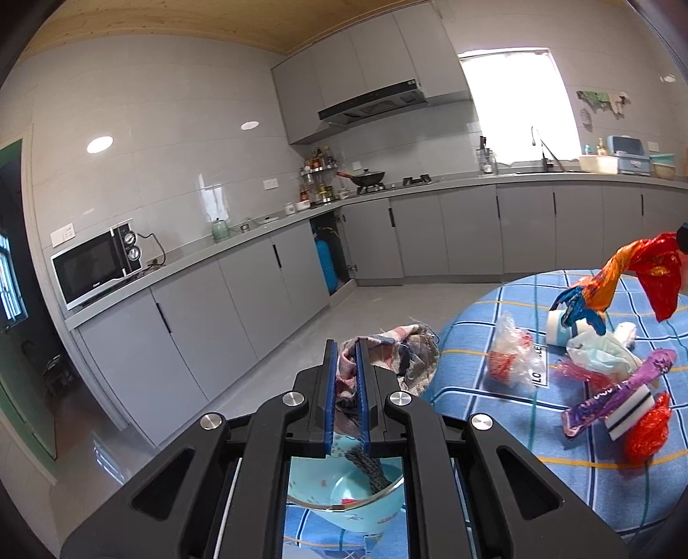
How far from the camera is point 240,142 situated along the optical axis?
6.329ft

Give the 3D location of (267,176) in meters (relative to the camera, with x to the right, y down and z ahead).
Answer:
(-0.705, -0.964, 2.217)

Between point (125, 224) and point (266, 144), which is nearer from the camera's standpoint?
point (125, 224)

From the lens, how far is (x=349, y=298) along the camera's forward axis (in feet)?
7.341

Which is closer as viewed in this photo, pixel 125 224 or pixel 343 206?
pixel 125 224

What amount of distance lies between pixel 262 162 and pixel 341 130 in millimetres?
874

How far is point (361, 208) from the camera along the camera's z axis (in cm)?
209.3

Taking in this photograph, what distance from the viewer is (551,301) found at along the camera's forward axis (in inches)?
15.68

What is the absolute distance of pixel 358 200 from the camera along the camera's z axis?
2.076m

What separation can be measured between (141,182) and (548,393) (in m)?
2.038

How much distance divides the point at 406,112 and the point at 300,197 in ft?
4.469

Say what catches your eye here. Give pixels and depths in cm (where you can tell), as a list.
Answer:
- clear plastic bag (516, 357)
- light blue bowl (344, 495): 38.4 cm
- microwave (94, 267)
- crumpled plaid rag (396, 353): 14.4 cm
- purple wrapper (619, 391)
- white sponge (632, 413)

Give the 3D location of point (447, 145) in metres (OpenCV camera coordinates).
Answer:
(0.927, -1.228, 2.031)

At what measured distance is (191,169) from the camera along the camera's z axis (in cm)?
158.0

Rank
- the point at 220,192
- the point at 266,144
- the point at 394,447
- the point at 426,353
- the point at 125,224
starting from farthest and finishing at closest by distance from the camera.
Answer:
the point at 266,144
the point at 220,192
the point at 125,224
the point at 426,353
the point at 394,447

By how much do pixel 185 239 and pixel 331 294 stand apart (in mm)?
1234

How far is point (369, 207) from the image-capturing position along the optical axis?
2.058 meters

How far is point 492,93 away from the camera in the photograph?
162.0cm
